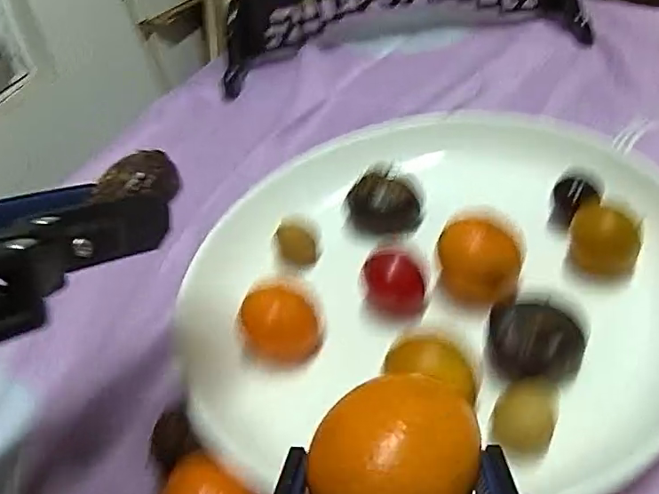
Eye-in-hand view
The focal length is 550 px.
**For the dark fruit at x=537, y=339, the stationary target, which direction must the white plate at x=655, y=327 be moved horizontally in the image?**
left

**Is the dark fruit at x=537, y=339 more than 1 inch wide? True or false?**
true

